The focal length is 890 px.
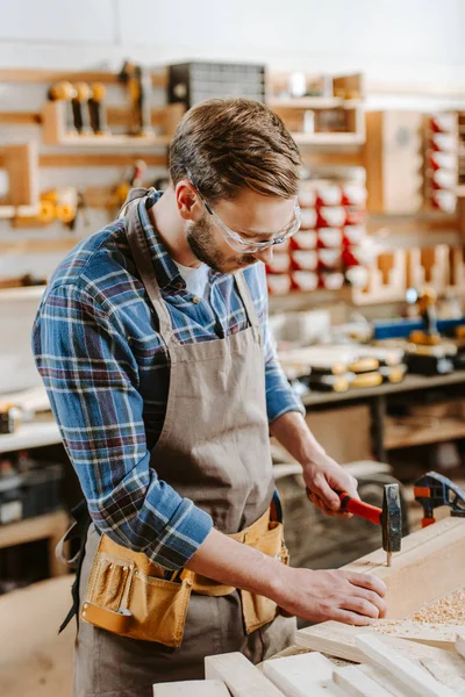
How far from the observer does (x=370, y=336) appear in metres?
5.08

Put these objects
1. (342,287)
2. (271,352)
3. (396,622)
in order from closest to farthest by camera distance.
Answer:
(396,622)
(271,352)
(342,287)

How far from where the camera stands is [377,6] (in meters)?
5.17

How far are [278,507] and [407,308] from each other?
3681 mm

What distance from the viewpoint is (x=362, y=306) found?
528cm

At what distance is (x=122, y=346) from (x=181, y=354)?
143 millimetres

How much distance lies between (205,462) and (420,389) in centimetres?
377

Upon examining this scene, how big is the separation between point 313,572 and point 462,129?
4344 millimetres

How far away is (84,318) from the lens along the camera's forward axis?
147cm

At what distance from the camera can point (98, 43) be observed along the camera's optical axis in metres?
4.40

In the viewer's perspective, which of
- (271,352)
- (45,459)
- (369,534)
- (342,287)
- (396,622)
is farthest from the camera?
(342,287)

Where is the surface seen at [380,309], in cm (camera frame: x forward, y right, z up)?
(536, 89, 24)

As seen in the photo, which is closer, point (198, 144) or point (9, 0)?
point (198, 144)

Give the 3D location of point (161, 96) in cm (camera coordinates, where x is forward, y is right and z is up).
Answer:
(454, -37, 129)

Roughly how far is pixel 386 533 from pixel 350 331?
134 inches

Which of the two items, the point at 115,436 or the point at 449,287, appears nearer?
the point at 115,436

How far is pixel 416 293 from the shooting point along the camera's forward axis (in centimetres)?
505

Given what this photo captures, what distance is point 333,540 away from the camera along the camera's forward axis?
2592 mm

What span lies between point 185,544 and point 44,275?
9.97 ft

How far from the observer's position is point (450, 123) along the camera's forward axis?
16.8ft

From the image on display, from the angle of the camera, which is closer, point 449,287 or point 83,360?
point 83,360

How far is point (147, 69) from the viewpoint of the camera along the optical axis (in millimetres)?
4277

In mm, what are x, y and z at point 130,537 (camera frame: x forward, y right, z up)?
(1505, -172, -320)
